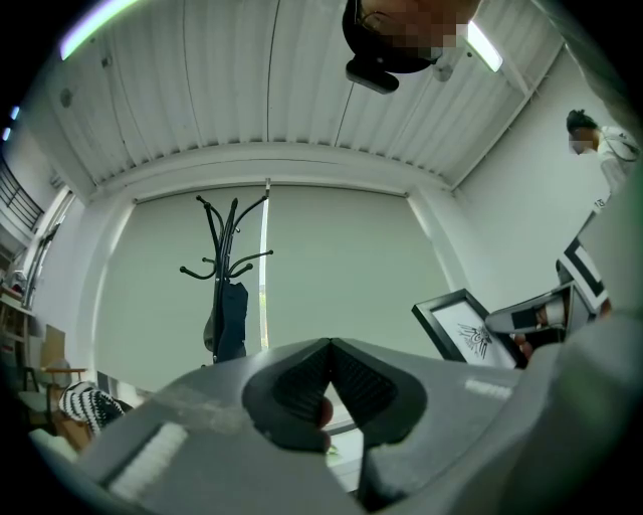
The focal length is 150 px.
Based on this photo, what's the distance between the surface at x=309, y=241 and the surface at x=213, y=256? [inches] ~29.4in
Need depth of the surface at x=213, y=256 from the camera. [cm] 97.1cm from the camera.
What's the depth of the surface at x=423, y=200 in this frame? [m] Roughly 1.562m.
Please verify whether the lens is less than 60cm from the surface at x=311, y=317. no
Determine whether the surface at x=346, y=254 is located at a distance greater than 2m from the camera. no
